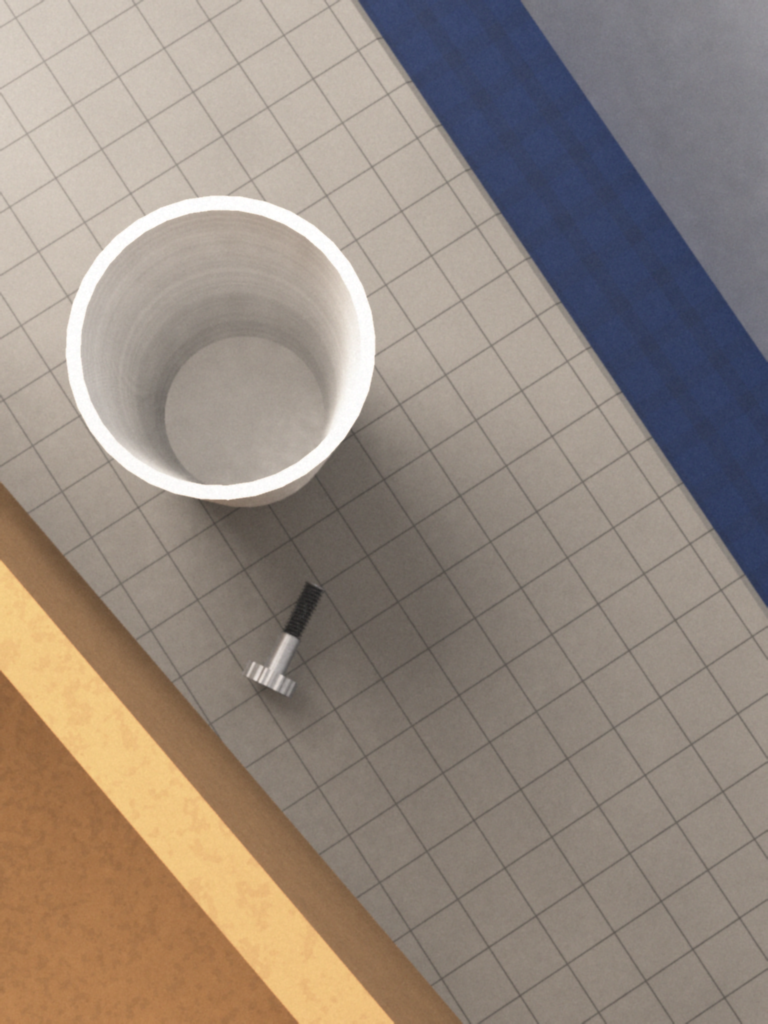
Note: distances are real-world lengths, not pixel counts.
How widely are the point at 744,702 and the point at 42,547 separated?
19.0cm

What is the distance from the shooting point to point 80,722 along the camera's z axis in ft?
1.193

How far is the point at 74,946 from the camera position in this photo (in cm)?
57.2

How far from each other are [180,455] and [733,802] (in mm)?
171

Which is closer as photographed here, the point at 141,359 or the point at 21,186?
the point at 141,359

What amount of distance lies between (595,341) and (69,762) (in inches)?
28.18

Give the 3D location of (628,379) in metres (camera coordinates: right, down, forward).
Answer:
(0.137, -0.074, 1.244)

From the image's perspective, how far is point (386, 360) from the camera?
59.5cm

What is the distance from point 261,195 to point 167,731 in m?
0.226

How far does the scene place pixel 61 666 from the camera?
365 mm

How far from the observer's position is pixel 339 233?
0.599 meters

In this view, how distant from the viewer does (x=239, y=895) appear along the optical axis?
360mm

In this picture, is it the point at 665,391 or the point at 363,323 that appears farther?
the point at 665,391

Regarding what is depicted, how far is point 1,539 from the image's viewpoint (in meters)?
0.410

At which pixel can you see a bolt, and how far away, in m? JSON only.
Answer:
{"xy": [286, 645], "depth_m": 0.575}

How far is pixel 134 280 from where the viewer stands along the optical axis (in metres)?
0.519

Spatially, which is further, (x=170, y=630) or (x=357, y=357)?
(x=170, y=630)

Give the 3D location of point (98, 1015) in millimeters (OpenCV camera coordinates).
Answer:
(-73, 129, 570)
